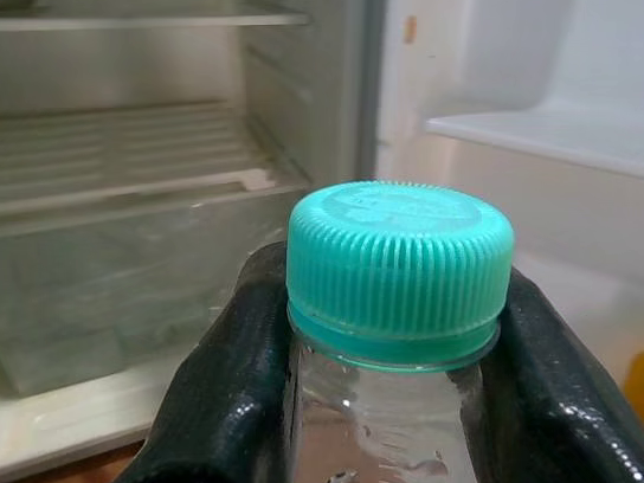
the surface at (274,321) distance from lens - 2.7 inches
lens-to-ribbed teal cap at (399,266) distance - 2.3 inches
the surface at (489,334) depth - 2.6 inches
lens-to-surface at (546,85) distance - 11.6 inches
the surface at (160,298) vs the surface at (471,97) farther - the surface at (160,298)
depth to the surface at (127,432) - 21.4 inches
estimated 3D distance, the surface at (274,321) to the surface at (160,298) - 20.9 inches
